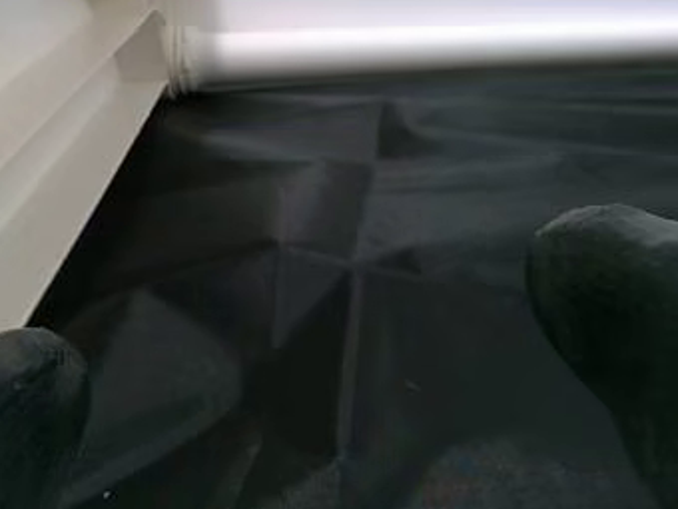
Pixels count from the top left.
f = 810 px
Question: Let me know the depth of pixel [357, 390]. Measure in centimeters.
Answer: Looks like 28.1 centimeters.

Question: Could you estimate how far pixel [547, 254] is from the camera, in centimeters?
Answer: 10.4 centimeters from the camera.

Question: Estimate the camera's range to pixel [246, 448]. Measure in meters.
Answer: Its depth is about 0.242 meters.

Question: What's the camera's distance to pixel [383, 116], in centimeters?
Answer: Looks like 57.7 centimeters.

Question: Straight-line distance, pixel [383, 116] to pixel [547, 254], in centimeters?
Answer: It's about 48.2 centimeters.

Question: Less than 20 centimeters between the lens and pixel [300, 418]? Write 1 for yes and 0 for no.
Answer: 0

